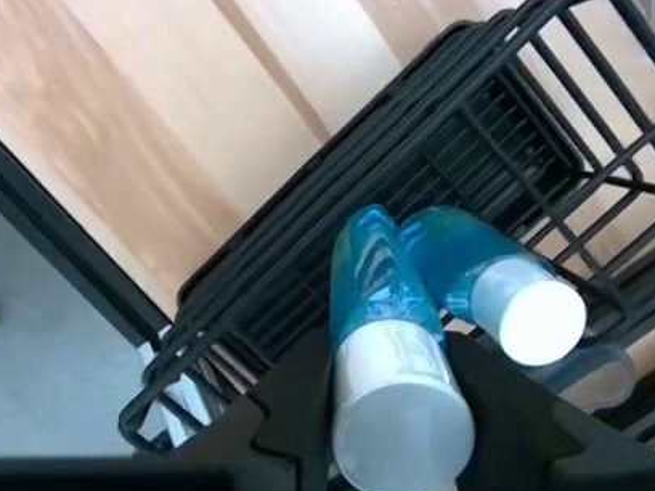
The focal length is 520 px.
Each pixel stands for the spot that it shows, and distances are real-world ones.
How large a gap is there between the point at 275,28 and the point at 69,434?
1.18 meters

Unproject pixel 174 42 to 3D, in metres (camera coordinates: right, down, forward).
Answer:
(-0.058, -0.076, 0.199)

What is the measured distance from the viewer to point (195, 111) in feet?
0.68

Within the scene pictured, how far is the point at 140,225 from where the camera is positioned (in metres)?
0.22

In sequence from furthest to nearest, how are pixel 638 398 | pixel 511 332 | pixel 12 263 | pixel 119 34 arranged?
pixel 12 263 → pixel 638 398 → pixel 119 34 → pixel 511 332

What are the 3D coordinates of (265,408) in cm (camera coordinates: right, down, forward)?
(-0.8, 2.2, 7.0)

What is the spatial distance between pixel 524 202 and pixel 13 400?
1.21 m

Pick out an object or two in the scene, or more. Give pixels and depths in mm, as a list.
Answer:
- toothbrushing station (514, 125): 205 mm

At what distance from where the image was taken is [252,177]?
0.21m

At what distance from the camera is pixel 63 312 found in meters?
1.06

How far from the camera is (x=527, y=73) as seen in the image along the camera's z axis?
0.657 ft

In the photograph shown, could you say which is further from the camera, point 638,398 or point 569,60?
point 638,398

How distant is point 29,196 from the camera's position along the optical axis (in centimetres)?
21.1

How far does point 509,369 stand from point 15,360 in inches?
48.25

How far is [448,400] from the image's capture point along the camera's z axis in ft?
0.24

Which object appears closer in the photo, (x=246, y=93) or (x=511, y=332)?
(x=511, y=332)

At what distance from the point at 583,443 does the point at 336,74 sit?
0.17m

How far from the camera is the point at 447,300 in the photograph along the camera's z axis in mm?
152
